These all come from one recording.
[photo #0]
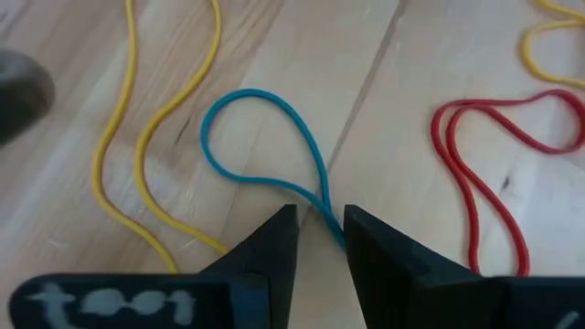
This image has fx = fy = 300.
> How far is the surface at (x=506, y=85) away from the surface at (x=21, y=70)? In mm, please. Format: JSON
{"estimate_mm": 190}
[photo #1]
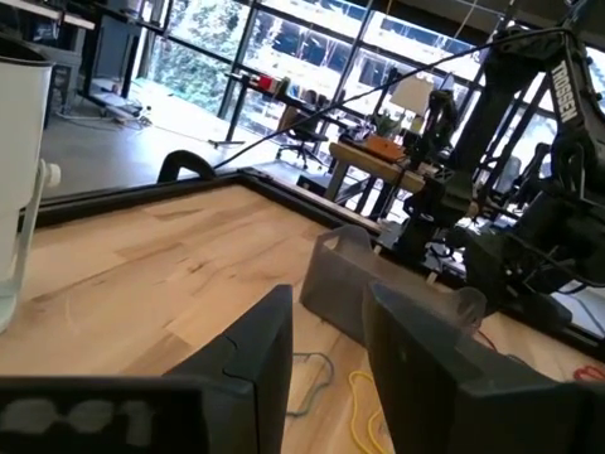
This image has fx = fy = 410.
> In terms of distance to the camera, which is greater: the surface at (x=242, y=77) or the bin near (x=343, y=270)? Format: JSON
{"estimate": "surface at (x=242, y=77)"}
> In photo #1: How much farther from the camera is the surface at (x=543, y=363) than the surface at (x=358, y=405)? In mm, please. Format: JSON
{"estimate_mm": 222}
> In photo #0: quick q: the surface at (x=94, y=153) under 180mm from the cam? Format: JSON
{"estimate": true}
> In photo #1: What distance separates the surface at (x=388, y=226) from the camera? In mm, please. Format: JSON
{"estimate_mm": 844}
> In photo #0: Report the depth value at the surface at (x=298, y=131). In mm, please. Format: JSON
{"estimate_mm": 112}
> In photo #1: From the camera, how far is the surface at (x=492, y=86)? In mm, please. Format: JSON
{"estimate_mm": 657}
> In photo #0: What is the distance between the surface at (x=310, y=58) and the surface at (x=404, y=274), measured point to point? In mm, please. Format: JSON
{"estimate_mm": 87}
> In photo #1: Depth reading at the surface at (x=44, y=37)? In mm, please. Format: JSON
{"estimate_mm": 3278}
